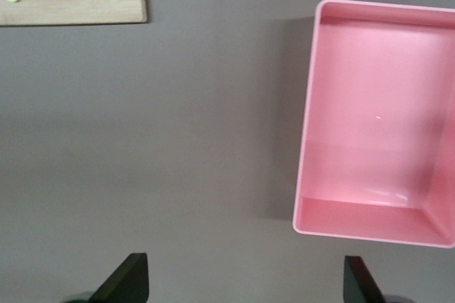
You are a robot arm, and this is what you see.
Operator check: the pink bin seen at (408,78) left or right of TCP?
Right
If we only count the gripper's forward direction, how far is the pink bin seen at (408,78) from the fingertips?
Approx. 364 millimetres
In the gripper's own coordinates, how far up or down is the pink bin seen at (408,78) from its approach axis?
Up by 114 millimetres
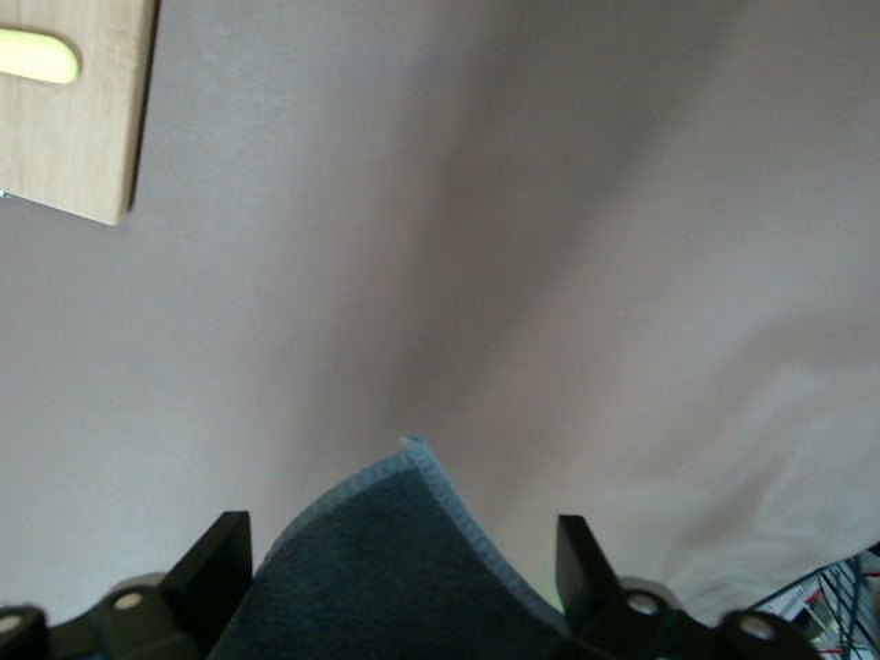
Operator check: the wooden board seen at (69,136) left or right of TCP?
Left
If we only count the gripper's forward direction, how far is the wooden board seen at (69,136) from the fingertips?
Approx. 157 millimetres
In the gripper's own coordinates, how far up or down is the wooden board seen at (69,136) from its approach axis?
Up by 154 millimetres
